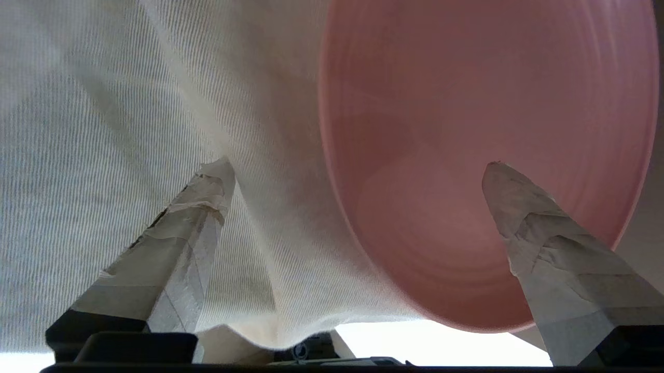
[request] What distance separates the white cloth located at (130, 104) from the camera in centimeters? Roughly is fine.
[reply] 10
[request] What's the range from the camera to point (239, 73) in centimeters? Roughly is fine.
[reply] 11
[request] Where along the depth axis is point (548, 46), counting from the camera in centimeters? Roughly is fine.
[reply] 18
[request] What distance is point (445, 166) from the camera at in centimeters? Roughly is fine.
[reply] 16
